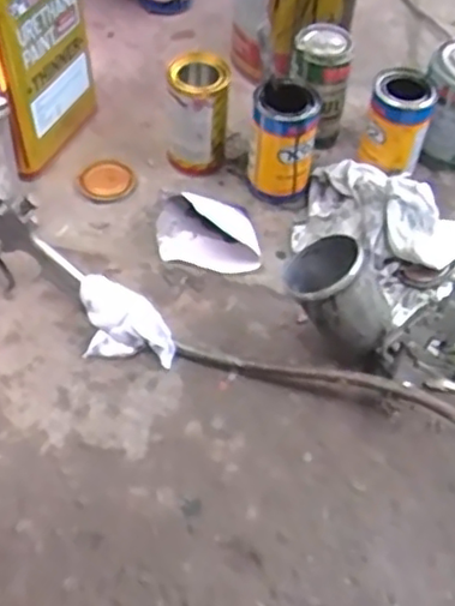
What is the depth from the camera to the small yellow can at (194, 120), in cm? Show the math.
Edges: (197, 50), (197, 175)
Actual span across the view ≈ 14.7 cm
Apparent span = 175 - 50 = 125 px
Focal length ≈ 740 px
Depth = focal length * actual span / apparent span = 740 * 14.7 / 125 = 87.0 cm
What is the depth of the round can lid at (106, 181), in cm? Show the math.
Edges: (77, 181), (136, 181)
Actual span across the view ≈ 7.1 cm
Apparent span = 136 - 77 = 59 px
Depth = focal length * actual span / apparent span = 740 * 7.1 / 59 = 89.1 cm
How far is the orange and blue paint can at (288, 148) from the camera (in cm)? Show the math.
Edges: (289, 79), (277, 202)
Actual span across the view ≈ 14.4 cm
Apparent span = sqrt((289 - 277)^2 + (202 - 79)^2) = 124 px
Depth = focal length * actual span / apparent span = 740 * 14.4 / 124 = 85.9 cm
